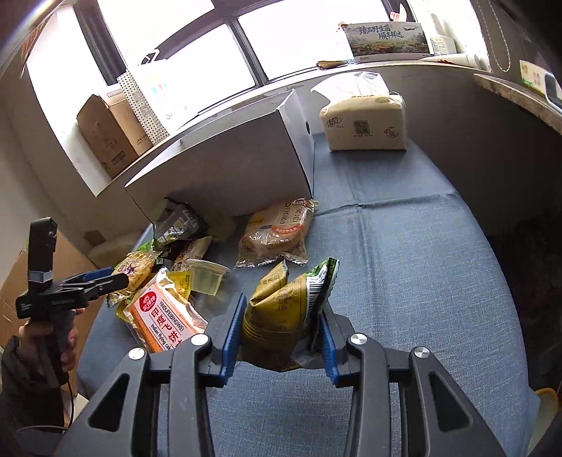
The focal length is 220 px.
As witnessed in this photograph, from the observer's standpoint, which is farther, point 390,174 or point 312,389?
point 390,174

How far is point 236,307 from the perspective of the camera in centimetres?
9.9

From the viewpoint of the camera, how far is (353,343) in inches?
2.87

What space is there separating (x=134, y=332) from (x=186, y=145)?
1.360 feet

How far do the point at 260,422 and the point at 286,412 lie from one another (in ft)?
0.071

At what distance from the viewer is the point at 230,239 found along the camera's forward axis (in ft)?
0.906

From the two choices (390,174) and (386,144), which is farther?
(386,144)

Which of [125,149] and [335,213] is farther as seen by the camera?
[125,149]

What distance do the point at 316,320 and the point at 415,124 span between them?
0.510m

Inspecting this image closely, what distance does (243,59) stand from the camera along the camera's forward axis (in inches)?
28.38

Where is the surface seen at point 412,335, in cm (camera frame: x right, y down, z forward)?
(9.5, 6.5, 11.9)

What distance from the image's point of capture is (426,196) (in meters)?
0.196

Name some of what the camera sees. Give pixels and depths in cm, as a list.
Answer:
- bread pack [278,236]: 21.4 cm
- yellow-green snack bag [285,309]: 9.1 cm
- tissue pack [365,123]: 27.2 cm

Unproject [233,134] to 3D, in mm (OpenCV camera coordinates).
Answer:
(-48, -121, 216)

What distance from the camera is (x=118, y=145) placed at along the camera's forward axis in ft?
2.189

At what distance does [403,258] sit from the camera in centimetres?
16.3

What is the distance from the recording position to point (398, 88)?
32.0 centimetres

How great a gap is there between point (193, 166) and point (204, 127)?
0.222 metres
